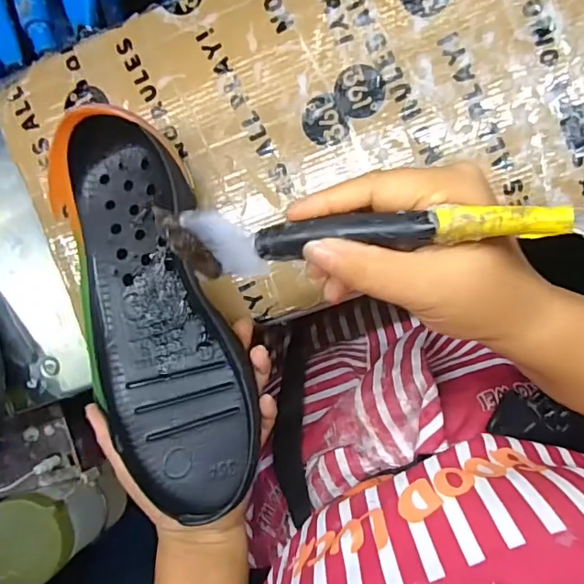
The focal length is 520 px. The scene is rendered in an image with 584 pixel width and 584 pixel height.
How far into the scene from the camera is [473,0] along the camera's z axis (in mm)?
346

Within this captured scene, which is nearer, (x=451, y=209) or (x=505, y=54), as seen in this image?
(x=451, y=209)

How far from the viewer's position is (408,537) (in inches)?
8.39

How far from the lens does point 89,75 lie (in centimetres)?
39.5

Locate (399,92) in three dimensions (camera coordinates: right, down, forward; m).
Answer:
(0.072, -0.133, 0.356)

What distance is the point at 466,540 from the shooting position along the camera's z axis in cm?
19.9

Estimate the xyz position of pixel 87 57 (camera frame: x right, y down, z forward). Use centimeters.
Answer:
(-14.4, -16.6, 39.5)

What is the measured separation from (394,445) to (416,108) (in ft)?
0.752

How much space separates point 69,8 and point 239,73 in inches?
6.70

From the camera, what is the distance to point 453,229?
0.203m

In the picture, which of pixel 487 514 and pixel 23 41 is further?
pixel 23 41

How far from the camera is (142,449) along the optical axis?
33.6cm

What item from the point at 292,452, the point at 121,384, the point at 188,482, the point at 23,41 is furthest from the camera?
the point at 23,41

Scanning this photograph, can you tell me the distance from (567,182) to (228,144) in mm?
230

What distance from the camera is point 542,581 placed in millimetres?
175

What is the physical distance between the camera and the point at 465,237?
0.205 meters

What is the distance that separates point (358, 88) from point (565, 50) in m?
0.133

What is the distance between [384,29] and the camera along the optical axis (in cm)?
35.6

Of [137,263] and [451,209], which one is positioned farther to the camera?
[137,263]

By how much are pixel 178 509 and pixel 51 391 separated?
0.537ft

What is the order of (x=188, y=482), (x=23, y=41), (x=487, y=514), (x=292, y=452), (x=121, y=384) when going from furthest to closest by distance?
1. (x=23, y=41)
2. (x=292, y=452)
3. (x=121, y=384)
4. (x=188, y=482)
5. (x=487, y=514)

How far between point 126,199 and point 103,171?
2.5 centimetres

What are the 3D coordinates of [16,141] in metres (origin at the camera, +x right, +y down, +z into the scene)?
(-0.201, -0.109, 0.406)
